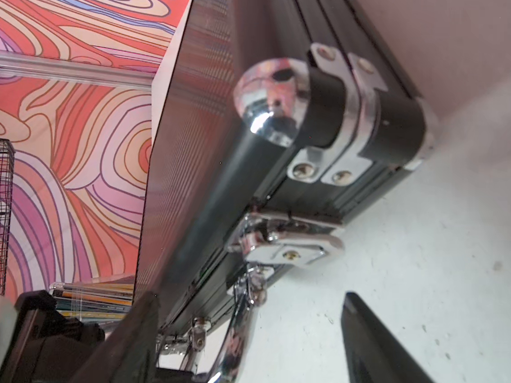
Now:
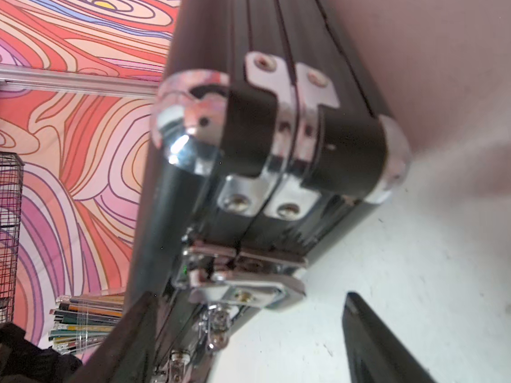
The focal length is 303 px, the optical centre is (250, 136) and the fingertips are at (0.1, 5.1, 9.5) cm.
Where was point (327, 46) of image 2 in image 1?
[362, 38]
